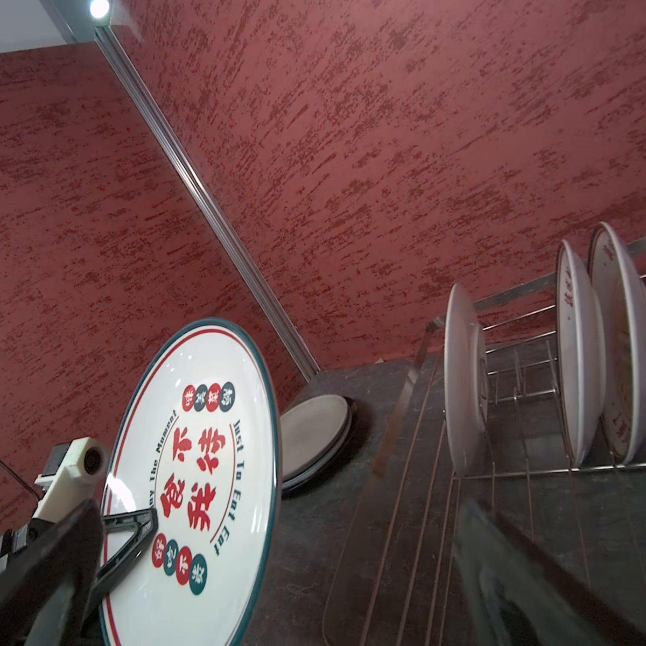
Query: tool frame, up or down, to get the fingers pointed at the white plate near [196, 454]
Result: Down.
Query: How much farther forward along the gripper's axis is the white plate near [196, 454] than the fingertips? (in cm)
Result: 11.3 centimeters.
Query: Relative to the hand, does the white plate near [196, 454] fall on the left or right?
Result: Left.
